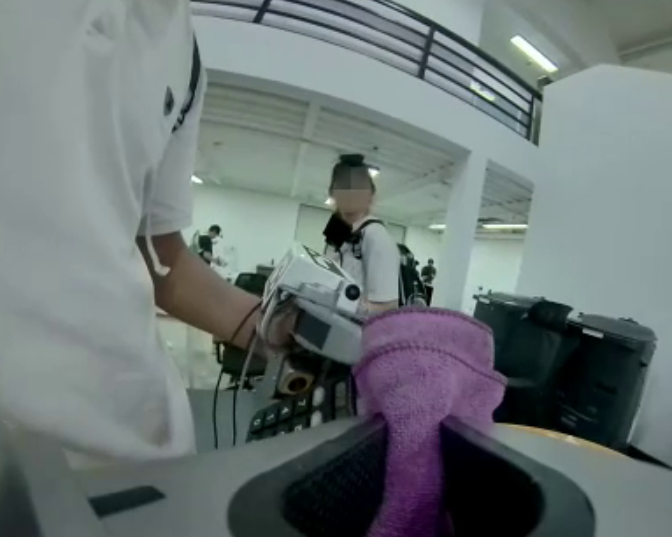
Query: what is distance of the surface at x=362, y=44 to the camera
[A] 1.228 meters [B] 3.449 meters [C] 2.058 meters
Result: [C] 2.058 meters
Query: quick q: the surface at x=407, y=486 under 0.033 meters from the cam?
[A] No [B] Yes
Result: [A] No
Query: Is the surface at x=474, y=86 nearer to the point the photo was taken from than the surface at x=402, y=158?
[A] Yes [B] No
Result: [A] Yes
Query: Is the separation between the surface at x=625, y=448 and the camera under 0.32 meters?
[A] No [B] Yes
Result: [A] No
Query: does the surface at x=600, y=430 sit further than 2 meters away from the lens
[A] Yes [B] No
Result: [B] No
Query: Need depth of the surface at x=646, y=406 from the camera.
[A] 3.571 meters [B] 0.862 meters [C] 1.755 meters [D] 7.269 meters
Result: [B] 0.862 meters
